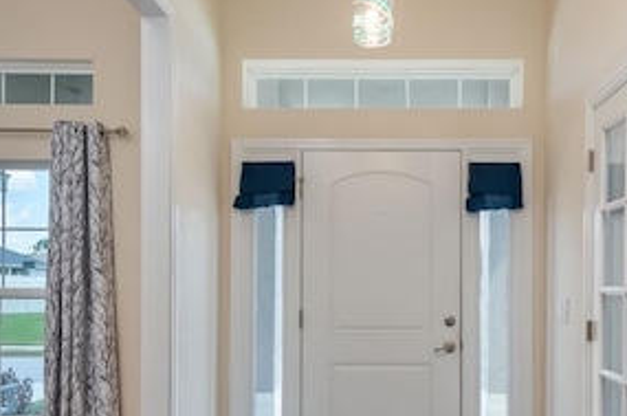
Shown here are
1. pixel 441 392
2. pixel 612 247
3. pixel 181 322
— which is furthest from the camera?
pixel 441 392

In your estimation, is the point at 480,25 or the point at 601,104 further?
the point at 480,25

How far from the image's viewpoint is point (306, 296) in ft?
12.0

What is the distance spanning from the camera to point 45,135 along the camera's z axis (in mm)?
3910

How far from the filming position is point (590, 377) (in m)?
2.63

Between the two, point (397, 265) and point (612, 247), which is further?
point (397, 265)

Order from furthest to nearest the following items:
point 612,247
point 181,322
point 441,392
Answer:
point 441,392 > point 181,322 > point 612,247

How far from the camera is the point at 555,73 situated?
3.45m

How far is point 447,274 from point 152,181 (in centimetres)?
167

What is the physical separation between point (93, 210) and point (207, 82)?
943mm

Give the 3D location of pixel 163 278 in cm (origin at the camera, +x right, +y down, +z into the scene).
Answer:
(-61, 30, 281)

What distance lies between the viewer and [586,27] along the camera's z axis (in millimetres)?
2921

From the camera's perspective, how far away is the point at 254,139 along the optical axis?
377 centimetres

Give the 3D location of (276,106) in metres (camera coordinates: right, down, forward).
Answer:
(-0.20, -0.56, 3.87)

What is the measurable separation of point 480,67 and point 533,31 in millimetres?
345

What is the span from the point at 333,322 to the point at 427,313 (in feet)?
1.74

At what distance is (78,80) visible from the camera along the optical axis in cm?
401

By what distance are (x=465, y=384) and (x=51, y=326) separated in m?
2.28

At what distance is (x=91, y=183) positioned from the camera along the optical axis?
3.76 metres

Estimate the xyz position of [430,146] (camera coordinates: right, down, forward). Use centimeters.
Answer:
(66, -33, 367)

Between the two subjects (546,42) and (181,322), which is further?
(546,42)

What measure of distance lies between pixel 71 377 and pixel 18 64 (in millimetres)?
1798

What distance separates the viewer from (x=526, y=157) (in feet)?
11.9
